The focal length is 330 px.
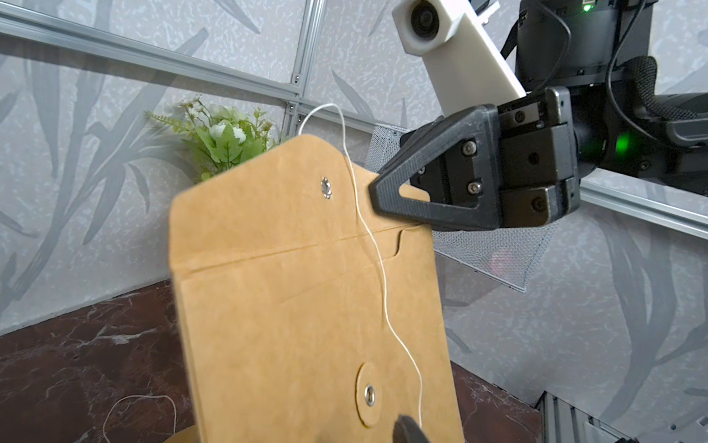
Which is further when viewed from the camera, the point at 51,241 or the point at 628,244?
the point at 628,244

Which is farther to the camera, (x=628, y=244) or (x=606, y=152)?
(x=628, y=244)

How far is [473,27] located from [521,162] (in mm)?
76

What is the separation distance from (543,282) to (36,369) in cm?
83.5

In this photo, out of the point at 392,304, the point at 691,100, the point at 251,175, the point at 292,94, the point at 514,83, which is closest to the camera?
the point at 251,175

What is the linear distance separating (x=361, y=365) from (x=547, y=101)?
163 mm

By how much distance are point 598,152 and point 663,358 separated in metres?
0.562

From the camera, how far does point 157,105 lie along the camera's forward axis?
0.556 metres

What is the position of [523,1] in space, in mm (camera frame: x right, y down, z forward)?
(117, -145, 265)

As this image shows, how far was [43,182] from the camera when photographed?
0.436 meters

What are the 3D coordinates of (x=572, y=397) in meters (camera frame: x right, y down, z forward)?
(0.417, 0.321, 0.689)

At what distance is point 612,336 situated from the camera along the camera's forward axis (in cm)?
65.2

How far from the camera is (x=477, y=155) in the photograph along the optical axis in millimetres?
203

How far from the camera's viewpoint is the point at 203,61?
1.863 feet

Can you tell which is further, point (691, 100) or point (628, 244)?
point (628, 244)

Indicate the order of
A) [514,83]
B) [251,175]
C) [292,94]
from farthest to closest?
[292,94] → [514,83] → [251,175]

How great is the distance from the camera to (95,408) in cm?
36.3

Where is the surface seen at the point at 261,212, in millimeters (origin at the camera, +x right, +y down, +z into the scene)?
(-28, -2, 97)

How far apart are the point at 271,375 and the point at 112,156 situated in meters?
0.589

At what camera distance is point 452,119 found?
0.204 m

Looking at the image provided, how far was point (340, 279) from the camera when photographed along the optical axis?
5.10 inches

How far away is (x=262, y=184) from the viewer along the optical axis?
3.97 inches

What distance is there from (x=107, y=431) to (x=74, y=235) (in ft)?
1.009
